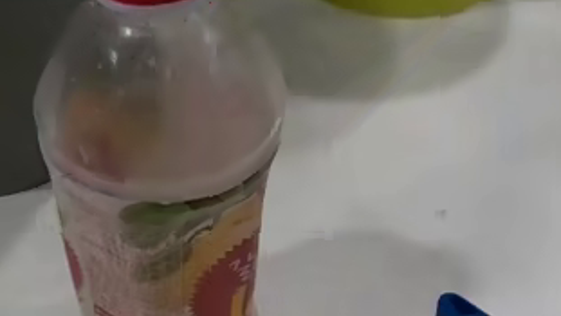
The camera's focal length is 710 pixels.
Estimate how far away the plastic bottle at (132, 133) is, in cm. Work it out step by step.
Actual span ≈ 6.2 cm
Opposite edges: (37, 122), (276, 150)
Span in the image = √((276 - 37)² + (150 - 122)²) = 241 px
Depth = focal length × actual span / span in the image = 710 × 6.2 / 241 = 18.3 cm
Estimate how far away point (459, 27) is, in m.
0.446
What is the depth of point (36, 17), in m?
0.285
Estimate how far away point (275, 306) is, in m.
0.310
